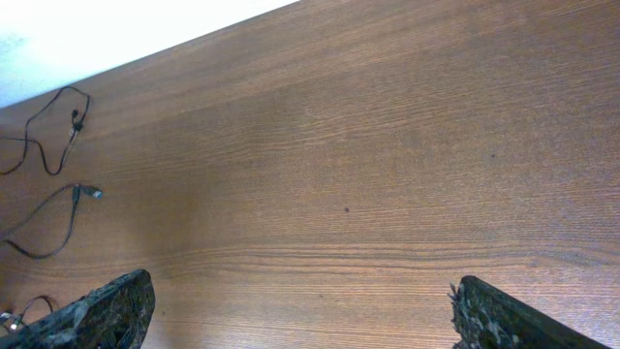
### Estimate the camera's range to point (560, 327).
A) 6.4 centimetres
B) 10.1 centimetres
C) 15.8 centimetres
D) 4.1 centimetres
A

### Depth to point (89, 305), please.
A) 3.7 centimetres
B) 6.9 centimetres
B

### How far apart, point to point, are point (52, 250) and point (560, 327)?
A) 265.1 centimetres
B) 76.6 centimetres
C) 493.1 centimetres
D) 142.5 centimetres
B

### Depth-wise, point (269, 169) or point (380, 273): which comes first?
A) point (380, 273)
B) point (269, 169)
A

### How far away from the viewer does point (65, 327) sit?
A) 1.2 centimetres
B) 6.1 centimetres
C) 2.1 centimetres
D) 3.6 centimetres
B

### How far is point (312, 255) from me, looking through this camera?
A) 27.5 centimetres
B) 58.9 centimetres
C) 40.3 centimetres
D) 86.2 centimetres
C

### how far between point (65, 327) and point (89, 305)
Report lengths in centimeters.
0.7 centimetres

